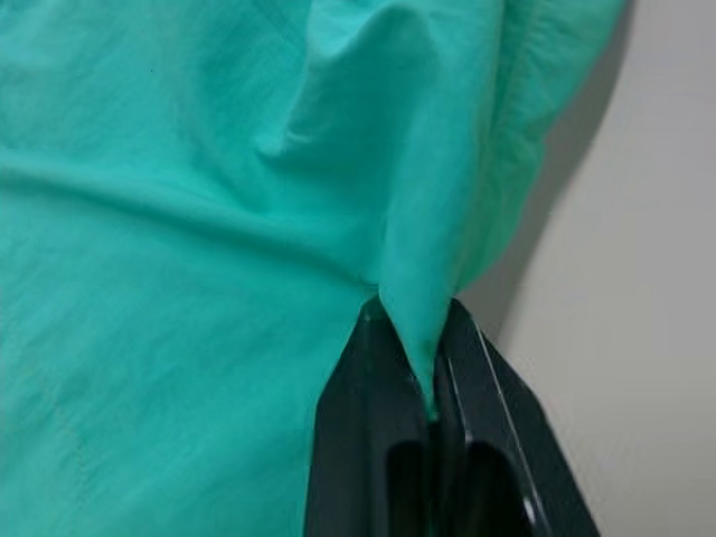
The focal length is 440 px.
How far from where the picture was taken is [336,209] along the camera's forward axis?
96mm

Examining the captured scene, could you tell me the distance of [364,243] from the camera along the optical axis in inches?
3.75

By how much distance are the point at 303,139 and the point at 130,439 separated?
0.07 meters

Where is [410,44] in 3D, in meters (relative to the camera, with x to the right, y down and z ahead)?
(0.009, -0.039, 0.076)

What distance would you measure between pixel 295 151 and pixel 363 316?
0.138 ft

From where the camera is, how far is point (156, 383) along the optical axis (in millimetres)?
97

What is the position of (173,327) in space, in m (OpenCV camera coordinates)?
(-0.042, 0.014, 0.101)

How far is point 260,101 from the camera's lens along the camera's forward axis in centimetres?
10.6

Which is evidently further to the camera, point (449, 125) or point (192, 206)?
point (192, 206)

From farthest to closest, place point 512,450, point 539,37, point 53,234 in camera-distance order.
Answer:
1. point 53,234
2. point 539,37
3. point 512,450

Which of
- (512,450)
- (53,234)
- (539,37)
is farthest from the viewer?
(53,234)

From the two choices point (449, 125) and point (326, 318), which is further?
point (326, 318)

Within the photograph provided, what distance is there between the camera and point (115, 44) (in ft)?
0.41

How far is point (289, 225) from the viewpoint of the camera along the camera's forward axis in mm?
98

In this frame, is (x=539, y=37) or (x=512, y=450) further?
(x=539, y=37)

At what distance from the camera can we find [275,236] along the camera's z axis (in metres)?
0.10

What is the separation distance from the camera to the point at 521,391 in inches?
2.55

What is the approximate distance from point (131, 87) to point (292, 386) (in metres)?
0.09

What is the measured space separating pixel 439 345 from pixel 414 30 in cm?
5.3

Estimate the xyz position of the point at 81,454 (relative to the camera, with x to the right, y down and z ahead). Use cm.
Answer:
(-6.1, 4.1, 9.5)

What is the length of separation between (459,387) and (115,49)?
0.425 feet

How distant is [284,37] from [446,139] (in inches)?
2.32

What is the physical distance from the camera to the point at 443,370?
67 mm
